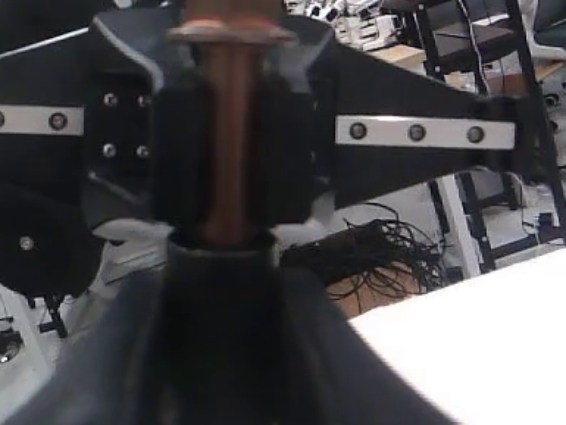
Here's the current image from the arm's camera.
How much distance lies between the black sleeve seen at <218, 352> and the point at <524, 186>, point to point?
Close to 100.7in.
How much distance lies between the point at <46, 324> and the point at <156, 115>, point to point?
Close to 112.5in.
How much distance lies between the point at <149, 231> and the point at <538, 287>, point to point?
Close to 24.2in.
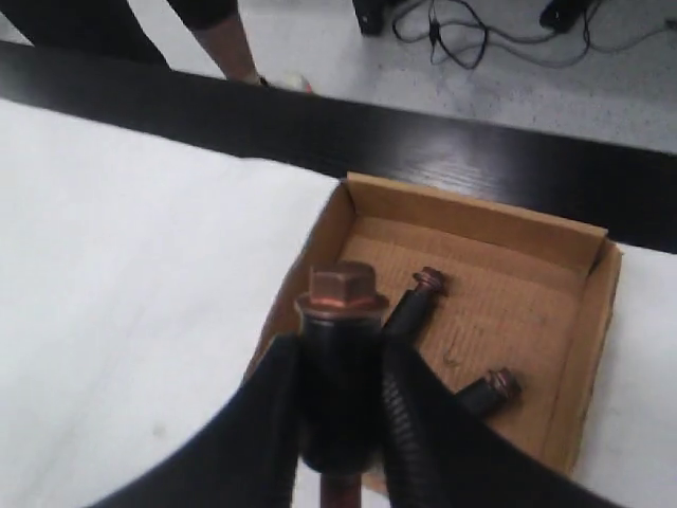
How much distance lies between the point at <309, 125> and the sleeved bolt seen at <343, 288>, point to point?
Close to 12.6in.
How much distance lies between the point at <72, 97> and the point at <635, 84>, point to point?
Close to 45.5in.
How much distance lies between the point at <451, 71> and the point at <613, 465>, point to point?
Close to 46.6in.
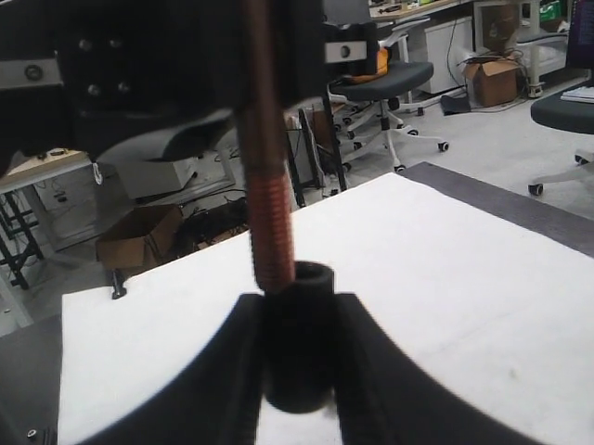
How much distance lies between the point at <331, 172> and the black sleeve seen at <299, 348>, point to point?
Close to 102.4in.
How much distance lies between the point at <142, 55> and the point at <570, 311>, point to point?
Close to 19.2in.
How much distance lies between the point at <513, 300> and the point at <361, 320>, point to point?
Close to 17.9in.
